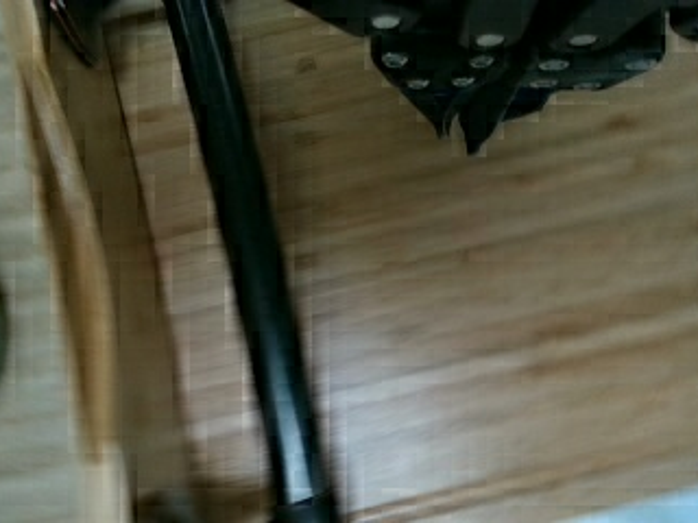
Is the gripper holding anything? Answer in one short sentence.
No, the gripper does not appear to be holding anything.
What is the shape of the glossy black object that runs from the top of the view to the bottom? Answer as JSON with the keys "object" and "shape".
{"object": "glossy black pole", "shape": "long, narrow rod"}
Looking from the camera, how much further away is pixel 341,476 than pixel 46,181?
Around 0.077 m.
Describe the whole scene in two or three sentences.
A black gripper dotted with round metal fasteners reaches in from the top right over a light brown wood-grain surface. A long, glossy black pole runs down the left half of the view, with a curved tan piece further left. The picture is blurry, and a pale blue patch shows in the bottom right corner.
